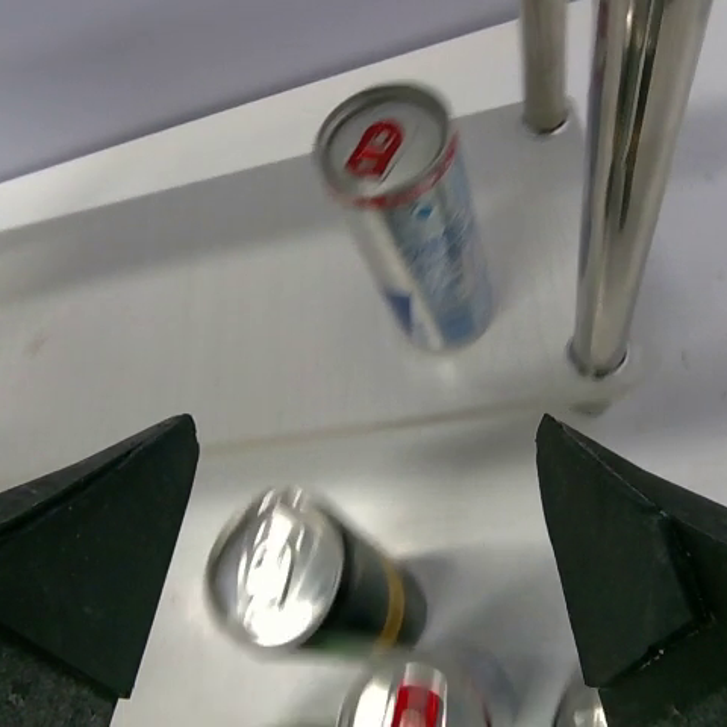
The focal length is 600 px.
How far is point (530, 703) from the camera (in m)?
0.301
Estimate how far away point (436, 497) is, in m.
0.355
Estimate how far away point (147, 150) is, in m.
0.551
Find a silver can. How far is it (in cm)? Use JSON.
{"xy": [388, 147], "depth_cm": 21.1}
